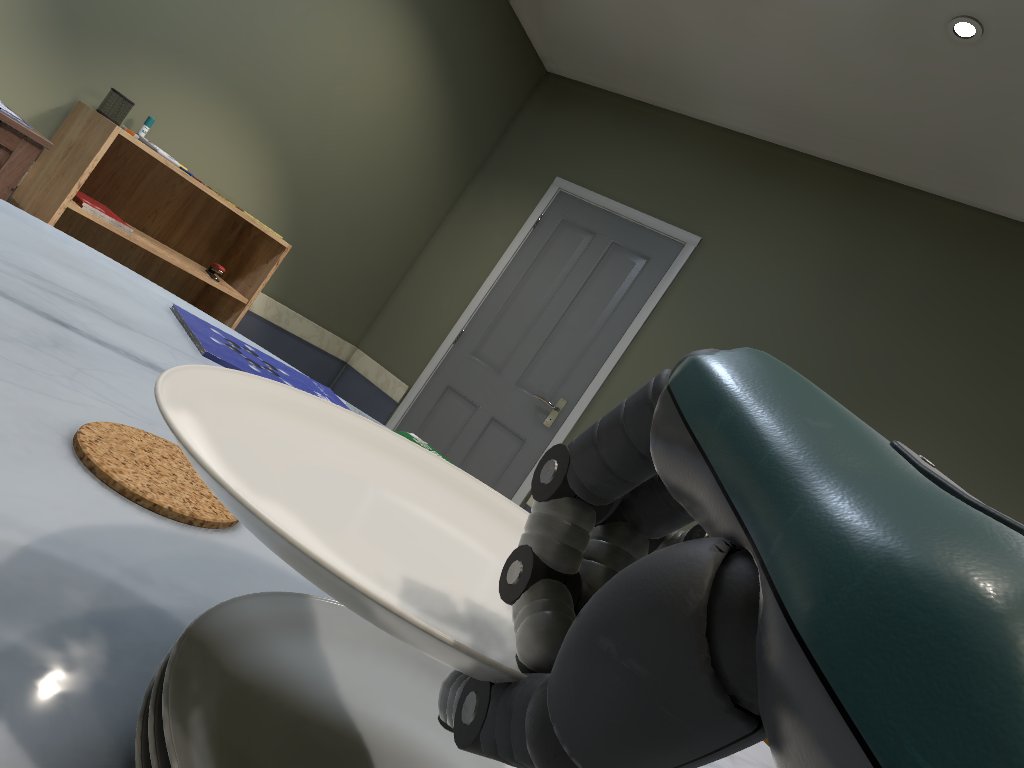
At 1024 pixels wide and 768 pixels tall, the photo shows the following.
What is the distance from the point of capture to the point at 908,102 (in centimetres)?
243.7

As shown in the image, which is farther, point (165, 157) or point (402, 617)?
point (165, 157)

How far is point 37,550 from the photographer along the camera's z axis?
0.266 meters

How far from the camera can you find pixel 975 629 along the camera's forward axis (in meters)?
0.067

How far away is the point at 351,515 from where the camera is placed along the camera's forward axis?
0.740 feet

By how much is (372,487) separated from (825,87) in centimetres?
291.6

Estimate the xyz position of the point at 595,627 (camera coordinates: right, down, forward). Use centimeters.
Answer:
(1.3, 3.7, 10.5)

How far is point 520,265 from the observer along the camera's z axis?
3.583 metres

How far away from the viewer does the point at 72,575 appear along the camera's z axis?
0.265m

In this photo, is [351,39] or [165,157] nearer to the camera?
[165,157]

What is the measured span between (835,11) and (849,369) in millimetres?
1287

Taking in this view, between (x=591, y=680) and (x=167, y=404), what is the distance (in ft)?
0.440

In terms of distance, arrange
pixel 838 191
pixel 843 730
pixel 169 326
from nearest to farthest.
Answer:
1. pixel 843 730
2. pixel 169 326
3. pixel 838 191

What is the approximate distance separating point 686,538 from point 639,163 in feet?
11.506

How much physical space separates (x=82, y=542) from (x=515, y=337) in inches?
125.66

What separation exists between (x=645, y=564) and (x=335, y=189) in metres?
3.438

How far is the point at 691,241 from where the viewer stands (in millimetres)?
3188

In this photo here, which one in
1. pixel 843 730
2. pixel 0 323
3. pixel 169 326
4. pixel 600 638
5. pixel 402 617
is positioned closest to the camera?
pixel 843 730

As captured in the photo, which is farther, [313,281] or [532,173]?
[532,173]

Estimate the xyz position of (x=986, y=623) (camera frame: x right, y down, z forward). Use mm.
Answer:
(46, 23, 66)

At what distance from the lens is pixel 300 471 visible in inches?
9.41

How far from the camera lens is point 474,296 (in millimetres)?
3646

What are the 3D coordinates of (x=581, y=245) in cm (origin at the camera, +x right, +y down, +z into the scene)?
(35.0, -69.7, 346.7)
